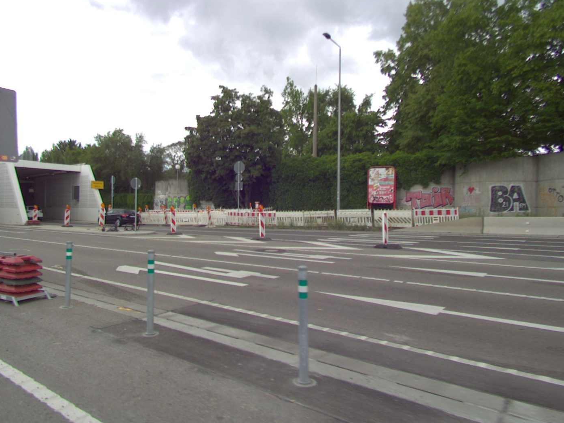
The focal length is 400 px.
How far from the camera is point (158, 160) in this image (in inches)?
2198

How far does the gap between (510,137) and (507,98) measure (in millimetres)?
2531

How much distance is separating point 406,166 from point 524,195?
23.6 feet

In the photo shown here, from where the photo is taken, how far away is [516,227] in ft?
63.0

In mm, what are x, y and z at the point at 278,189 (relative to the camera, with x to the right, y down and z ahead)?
(-352, -1827, 34622)

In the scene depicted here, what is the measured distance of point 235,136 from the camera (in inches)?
1269

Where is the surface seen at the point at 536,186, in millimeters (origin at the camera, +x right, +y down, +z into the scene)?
(15053, -1501, 25561)

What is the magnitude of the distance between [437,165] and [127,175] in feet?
131

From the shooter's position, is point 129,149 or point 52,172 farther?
point 129,149

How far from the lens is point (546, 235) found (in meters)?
18.4

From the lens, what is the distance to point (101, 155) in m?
53.9

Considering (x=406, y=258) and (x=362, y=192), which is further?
(x=362, y=192)

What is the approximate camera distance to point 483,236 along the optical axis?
1927cm

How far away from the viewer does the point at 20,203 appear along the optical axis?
28.9m

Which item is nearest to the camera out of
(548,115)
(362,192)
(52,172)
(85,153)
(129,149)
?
(548,115)

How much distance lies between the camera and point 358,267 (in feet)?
31.4

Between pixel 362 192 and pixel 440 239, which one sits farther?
pixel 362 192

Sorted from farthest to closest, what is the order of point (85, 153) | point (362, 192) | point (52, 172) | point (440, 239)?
point (85, 153), point (52, 172), point (362, 192), point (440, 239)

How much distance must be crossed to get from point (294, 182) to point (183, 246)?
769 inches

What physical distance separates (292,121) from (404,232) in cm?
3606

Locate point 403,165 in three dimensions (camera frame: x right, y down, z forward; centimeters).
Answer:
(853, -321, 2953)

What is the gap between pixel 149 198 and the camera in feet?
166

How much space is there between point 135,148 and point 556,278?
2172 inches
